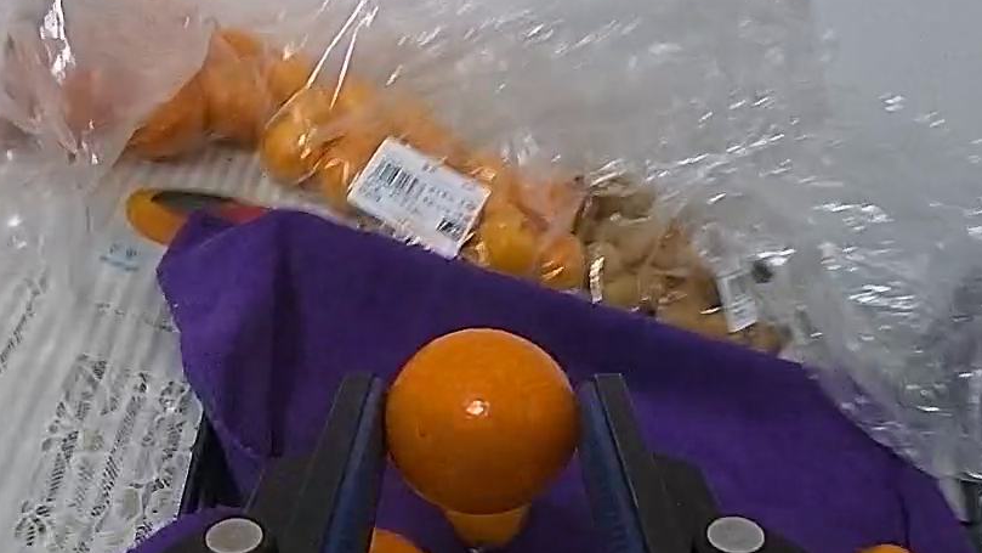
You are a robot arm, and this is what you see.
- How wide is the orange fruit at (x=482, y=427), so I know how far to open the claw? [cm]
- Approximately 3.0 centimetres.
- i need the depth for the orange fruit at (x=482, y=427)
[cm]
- Depth: 10.7 centimetres.
